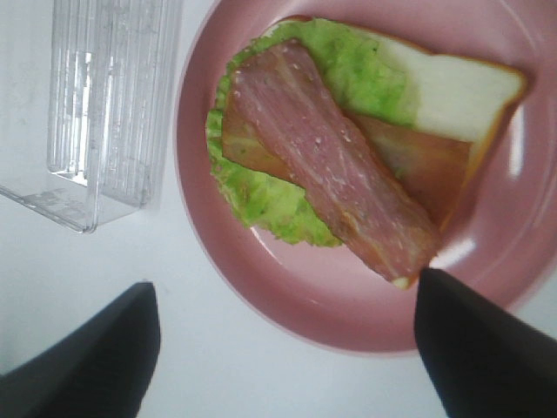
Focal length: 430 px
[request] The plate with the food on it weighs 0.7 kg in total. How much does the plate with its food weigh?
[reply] 0.7 kg
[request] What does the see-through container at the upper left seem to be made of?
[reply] It seems to be made of clear plastic.
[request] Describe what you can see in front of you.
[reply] A round pink plate on a white surface holds a slice of bread topped with green lettuce and strips that look like bacon. A clear, ribbed container sits at the upper left. Two dark, blurry gripper tips show at the bottom of the view.
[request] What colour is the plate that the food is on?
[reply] Pink
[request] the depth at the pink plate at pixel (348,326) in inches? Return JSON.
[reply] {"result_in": 9.1}
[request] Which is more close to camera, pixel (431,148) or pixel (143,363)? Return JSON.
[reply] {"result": "pixel (143,363)"}
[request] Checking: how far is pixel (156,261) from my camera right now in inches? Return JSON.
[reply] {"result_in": 12.8}
